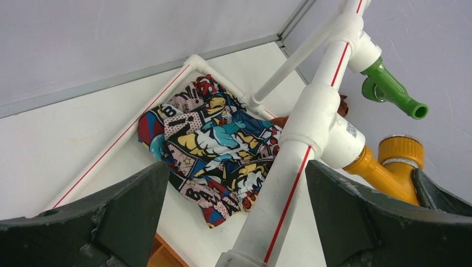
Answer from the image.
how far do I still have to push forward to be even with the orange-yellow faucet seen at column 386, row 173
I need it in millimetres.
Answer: 24 mm.
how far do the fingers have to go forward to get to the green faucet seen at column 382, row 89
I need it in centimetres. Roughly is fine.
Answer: 15 cm.
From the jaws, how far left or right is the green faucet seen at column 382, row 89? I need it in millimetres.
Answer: Right: 183 mm.
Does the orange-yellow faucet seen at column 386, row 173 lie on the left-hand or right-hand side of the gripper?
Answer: Right.
